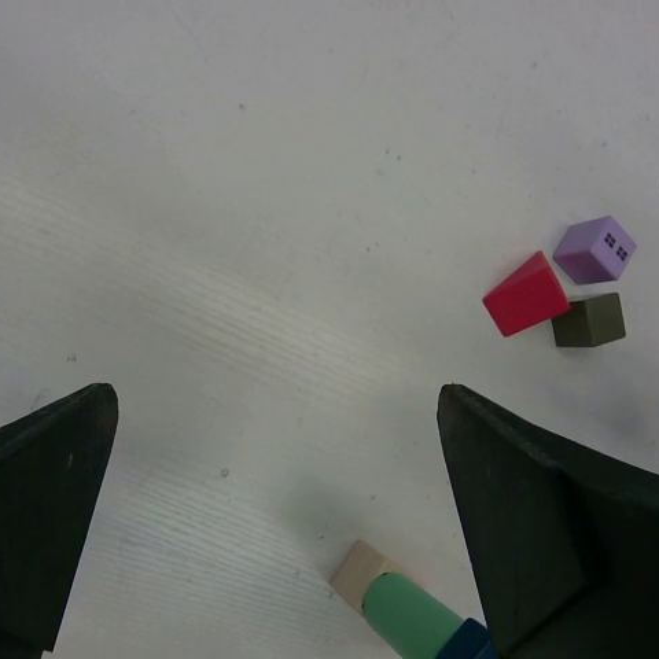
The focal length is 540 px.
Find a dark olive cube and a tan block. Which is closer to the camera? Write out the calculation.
Dark olive cube: at (592, 323), depth: about 31.8 cm
Tan block: at (364, 563), depth: about 27.3 cm
Compare the depths: 27.3 < 31.8
Closer: tan block
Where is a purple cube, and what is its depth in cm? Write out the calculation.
Location: (596, 247)
Endpoints: (570, 227), (619, 276)
Apparent span = sqrt((619 - 570)^2 + (276 - 227)^2) = 69 px
Actual span: about 4.4 cm
Distance = focal length * actual span / apparent span = 540 * 4.4 / 69 = 34.4 cm
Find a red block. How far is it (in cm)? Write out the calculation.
Location: (529, 298)
Endpoints: (492, 315), (557, 279)
Apparent span = sqrt((557 - 492)^2 + (315 - 279)^2) = 74 px
Actual span: about 4.1 cm
Distance = focal length * actual span / apparent span = 540 * 4.1 / 74 = 29.9 cm
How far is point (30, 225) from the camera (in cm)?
23.7
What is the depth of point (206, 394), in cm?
26.3
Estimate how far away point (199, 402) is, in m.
0.262
